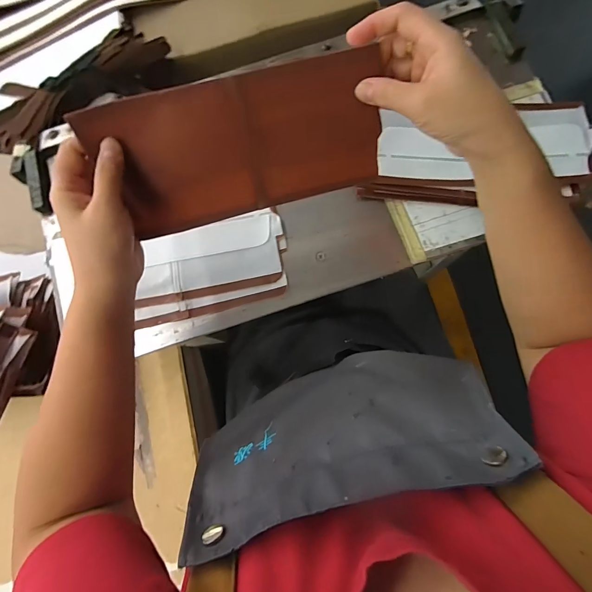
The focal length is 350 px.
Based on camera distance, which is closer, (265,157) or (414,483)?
(414,483)

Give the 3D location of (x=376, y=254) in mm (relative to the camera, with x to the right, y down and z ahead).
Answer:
(92, -47, 397)

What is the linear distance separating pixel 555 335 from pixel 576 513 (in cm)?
16.8

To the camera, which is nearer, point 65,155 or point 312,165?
point 65,155

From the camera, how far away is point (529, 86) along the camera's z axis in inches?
16.72

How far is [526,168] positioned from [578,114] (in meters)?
0.233

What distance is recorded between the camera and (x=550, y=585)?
0.520ft

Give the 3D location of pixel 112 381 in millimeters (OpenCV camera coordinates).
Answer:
(-153, 71, 289)

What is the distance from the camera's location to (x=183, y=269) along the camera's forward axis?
1.316ft

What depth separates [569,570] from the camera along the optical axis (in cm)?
16.2

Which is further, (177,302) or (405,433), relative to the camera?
(177,302)

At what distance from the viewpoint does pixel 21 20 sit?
662 millimetres

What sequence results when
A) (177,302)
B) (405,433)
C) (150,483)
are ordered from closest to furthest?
(405,433)
(177,302)
(150,483)

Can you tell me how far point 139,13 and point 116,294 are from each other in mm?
670

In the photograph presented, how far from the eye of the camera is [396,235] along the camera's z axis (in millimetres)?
397

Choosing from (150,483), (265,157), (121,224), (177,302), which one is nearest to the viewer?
(121,224)

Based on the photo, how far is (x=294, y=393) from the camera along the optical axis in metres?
0.316

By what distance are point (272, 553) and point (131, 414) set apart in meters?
0.188

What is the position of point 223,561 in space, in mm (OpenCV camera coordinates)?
(-42, 155, 203)

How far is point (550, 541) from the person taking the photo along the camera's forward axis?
172 millimetres

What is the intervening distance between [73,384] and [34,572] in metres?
0.121

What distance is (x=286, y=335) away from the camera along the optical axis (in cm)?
59.2

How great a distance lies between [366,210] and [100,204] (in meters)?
0.272
